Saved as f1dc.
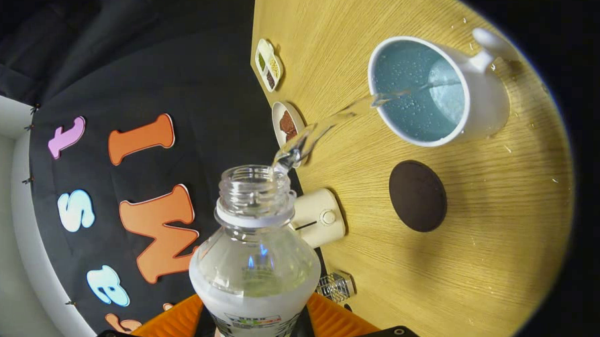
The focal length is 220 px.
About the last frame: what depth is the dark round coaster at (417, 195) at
25.2 centimeters, roughly.
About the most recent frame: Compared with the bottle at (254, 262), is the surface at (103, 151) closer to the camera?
No
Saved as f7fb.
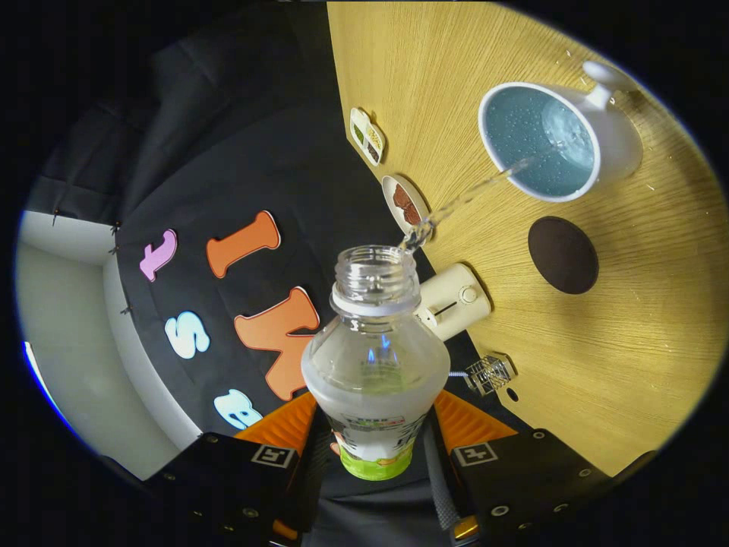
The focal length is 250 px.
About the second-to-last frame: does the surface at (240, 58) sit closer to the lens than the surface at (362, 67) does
No
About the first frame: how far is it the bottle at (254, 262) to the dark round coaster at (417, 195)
Looks like 24.4 centimeters.
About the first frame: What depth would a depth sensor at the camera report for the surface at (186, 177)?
65.3 centimeters or so.
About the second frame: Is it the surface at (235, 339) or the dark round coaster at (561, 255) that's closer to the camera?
The dark round coaster at (561, 255) is closer to the camera.
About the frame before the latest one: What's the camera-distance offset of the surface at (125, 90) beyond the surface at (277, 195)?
by 58.1 centimeters
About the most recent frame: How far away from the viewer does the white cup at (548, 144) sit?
The depth is 12.4 centimeters.
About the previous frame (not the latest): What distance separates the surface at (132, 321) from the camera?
Estimated at 47.3 centimeters.
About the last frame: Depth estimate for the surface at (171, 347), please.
About 74.8 centimeters.
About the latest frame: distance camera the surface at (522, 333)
It's about 34.2 centimeters away.
